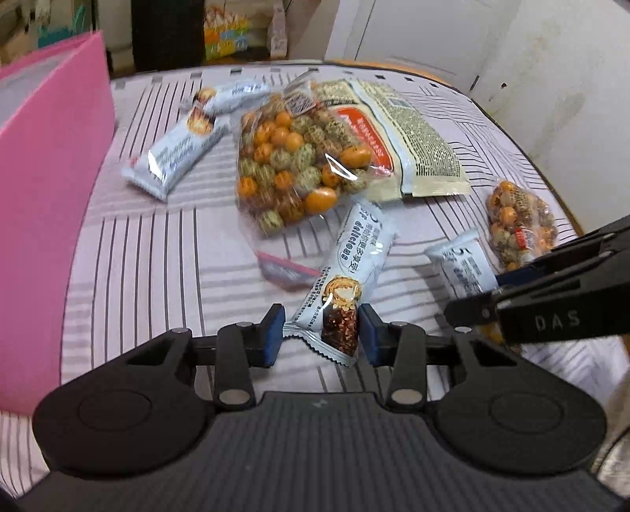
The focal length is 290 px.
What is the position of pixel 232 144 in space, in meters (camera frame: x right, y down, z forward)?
(-0.075, -0.090, 0.245)

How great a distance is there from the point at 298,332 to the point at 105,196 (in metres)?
0.184

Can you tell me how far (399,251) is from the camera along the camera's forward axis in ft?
0.697

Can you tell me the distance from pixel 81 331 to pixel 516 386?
213 mm

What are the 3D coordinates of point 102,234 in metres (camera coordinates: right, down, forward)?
(-0.156, -0.008, 0.174)

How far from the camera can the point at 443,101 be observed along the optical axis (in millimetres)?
408

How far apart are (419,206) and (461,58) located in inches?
57.43

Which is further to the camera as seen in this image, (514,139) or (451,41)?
(514,139)

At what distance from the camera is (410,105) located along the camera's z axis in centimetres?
28.0

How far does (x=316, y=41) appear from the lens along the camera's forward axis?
1079 mm

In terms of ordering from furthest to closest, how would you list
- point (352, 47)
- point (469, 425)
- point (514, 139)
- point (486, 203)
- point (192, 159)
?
point (514, 139), point (352, 47), point (486, 203), point (192, 159), point (469, 425)

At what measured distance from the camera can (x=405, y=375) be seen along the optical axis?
7.0 cm

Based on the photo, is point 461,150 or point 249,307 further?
point 461,150

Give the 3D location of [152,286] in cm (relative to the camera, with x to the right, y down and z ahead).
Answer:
(-10.2, 2.5, 16.2)

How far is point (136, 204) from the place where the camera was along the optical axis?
0.193 m

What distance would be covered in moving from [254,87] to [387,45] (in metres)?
1.138

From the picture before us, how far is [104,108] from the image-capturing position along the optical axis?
0.201 metres

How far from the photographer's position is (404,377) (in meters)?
0.069

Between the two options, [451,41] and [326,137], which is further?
[451,41]

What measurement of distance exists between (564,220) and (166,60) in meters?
1.593

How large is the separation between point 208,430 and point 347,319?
10.5 centimetres

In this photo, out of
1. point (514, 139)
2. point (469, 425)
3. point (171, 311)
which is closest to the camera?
point (469, 425)

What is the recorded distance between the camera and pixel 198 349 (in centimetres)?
8.9
